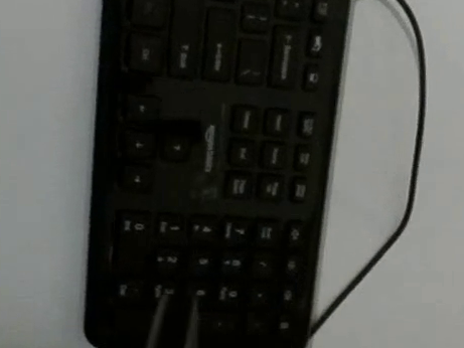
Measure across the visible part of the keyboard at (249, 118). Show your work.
True span ≈ 13.5 cm
Opposite edges: (97, 108), (334, 124)
Apparent span = sqrt((334 - 97)^2 + (124 - 108)^2) = 238 px
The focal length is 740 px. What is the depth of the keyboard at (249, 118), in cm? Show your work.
Depth = focal length * true span / apparent span = 740 * 13.5 / 238 = 42.0 cm
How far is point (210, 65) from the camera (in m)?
0.40
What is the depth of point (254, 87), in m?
0.41
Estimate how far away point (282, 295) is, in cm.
44.5
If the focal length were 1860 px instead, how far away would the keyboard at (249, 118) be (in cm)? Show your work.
Depth = focal length * true span / apparent span = 1860 * 13.5 / 238 = 105.5 cm
